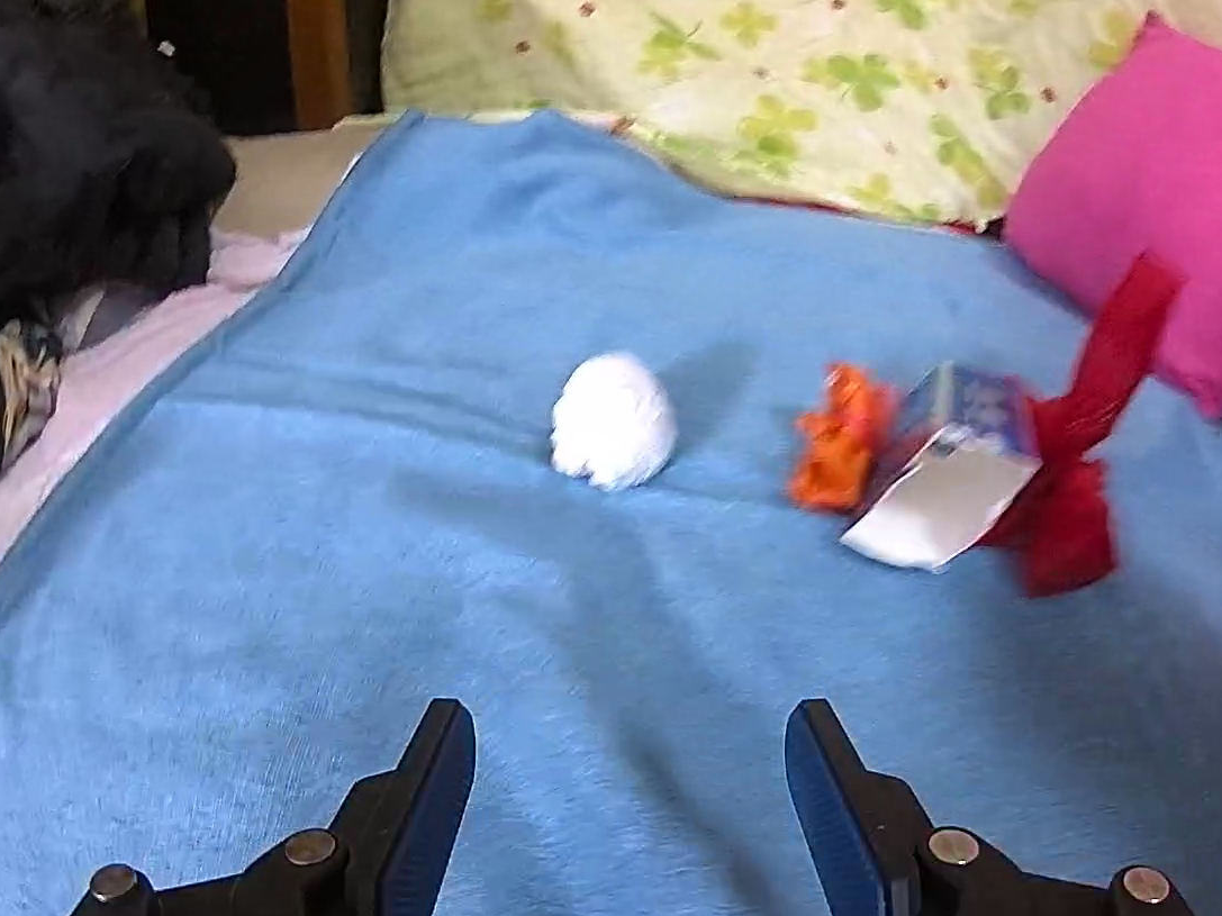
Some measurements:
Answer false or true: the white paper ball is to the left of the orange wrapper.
True
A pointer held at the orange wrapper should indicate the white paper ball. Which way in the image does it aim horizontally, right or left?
Left
